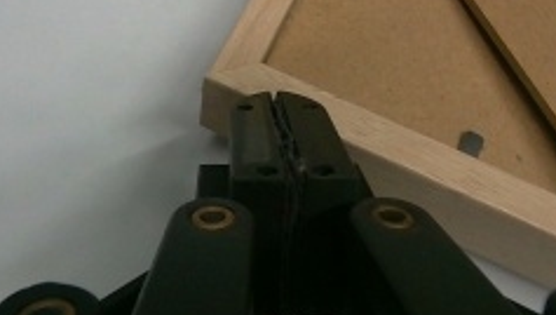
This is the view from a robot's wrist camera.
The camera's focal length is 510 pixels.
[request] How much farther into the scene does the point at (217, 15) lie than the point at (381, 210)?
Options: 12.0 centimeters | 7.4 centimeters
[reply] 7.4 centimeters
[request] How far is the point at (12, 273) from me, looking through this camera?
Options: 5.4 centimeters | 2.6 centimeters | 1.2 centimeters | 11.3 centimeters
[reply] 11.3 centimeters
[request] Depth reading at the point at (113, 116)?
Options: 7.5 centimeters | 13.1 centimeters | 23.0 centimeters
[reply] 13.1 centimeters
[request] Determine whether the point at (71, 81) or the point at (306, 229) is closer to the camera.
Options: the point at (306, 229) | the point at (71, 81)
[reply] the point at (306, 229)
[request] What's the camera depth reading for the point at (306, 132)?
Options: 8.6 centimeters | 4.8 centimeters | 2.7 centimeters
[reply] 8.6 centimeters
